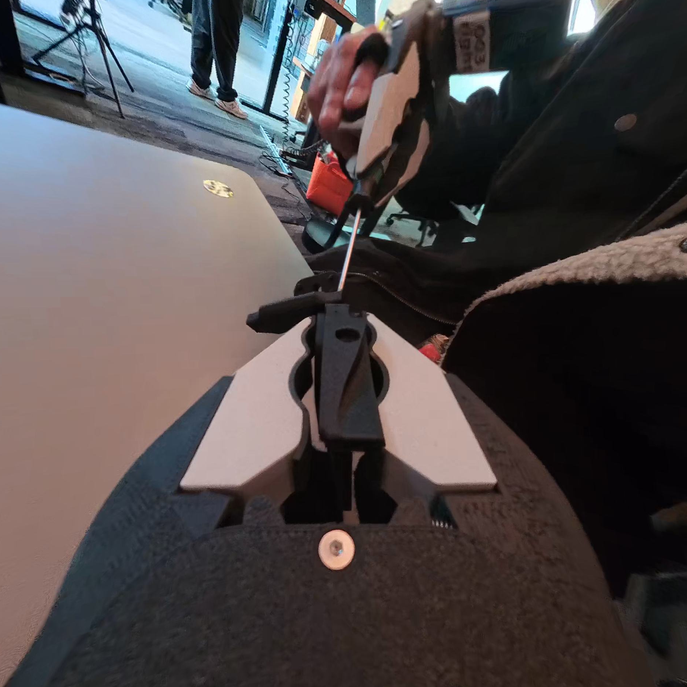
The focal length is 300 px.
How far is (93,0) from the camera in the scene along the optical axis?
5.255 ft

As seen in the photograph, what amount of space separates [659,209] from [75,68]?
310.2 cm

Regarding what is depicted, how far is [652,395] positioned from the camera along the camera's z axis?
0.720 feet

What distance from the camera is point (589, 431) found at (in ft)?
0.868

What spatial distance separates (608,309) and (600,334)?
21 mm

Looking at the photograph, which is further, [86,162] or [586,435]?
[86,162]

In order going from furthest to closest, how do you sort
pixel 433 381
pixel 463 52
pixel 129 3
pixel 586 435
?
pixel 129 3 > pixel 586 435 > pixel 463 52 > pixel 433 381

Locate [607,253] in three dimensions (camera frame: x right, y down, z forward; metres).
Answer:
(0.192, -0.065, 0.216)

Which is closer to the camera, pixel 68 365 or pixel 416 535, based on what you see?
pixel 416 535

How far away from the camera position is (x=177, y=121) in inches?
83.35

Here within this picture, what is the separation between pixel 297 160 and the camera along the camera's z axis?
2697 millimetres

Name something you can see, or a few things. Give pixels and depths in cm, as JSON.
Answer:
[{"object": "grey table", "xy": [104, 277], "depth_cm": 21.7}]

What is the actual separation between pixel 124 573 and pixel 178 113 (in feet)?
10.024

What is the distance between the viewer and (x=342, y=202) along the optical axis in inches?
86.59

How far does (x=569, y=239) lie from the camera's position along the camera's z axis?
0.281 meters

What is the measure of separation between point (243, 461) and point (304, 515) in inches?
4.95

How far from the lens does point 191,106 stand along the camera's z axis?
2.412 metres

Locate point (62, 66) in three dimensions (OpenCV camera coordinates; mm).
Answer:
(-1776, -1749, 1869)
